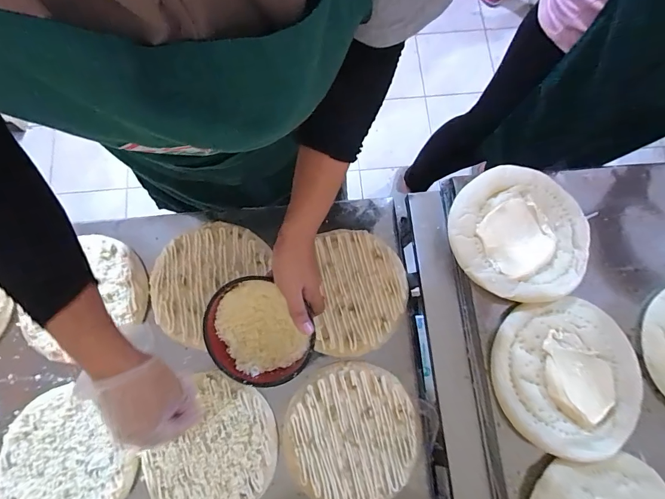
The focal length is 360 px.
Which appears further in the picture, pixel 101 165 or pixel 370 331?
pixel 101 165

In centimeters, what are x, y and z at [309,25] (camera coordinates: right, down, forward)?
(-1.3, -12.5, 19.9)

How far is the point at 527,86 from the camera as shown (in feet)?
2.37

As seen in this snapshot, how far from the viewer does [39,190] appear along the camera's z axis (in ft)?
1.09

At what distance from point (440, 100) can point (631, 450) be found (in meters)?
1.27

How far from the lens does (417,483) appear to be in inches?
21.40

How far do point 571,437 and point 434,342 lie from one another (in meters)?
0.20

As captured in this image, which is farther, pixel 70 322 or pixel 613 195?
pixel 613 195

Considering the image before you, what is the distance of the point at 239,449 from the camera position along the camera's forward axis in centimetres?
51.6

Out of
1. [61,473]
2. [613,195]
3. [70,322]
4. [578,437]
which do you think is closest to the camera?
[70,322]

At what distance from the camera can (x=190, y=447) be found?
1.698 ft

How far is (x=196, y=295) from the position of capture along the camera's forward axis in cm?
56.6

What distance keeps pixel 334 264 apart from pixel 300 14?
416 mm

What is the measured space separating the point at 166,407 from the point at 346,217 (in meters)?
0.40

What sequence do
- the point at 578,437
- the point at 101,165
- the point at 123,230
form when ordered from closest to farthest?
the point at 578,437 → the point at 123,230 → the point at 101,165

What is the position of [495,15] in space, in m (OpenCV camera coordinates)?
(0.711, -1.024, 1.582)

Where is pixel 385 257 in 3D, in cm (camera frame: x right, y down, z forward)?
(8.4, 1.4, 57.6)

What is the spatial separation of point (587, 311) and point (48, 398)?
0.79m

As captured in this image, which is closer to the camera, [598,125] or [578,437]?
[578,437]

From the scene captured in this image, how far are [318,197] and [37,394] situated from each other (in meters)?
0.55

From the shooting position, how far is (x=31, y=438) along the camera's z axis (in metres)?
0.52

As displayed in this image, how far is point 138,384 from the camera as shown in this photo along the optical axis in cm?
34.8

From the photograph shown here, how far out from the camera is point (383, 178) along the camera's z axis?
143.6cm
